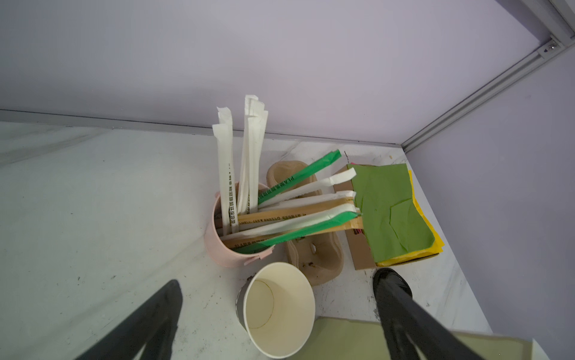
| deeper object, the surface at (x=491, y=107) vs the lidless cup at (x=280, y=311) | the surface at (x=491, y=107) |
| deeper object, the surface at (x=333, y=23) vs the surface at (x=325, y=216) | the surface at (x=333, y=23) |
| deeper object, the surface at (x=160, y=254) vs the surface at (x=395, y=32) | the surface at (x=395, y=32) |
| deeper object, the surface at (x=149, y=250) vs the surface at (x=486, y=94) | the surface at (x=486, y=94) |
| estimated 3D distance, the surface at (x=149, y=250) to the surface at (x=491, y=107) | 847 mm |
| Distance (the surface at (x=486, y=94), the lidless cup at (x=280, y=311)) | 717 mm |
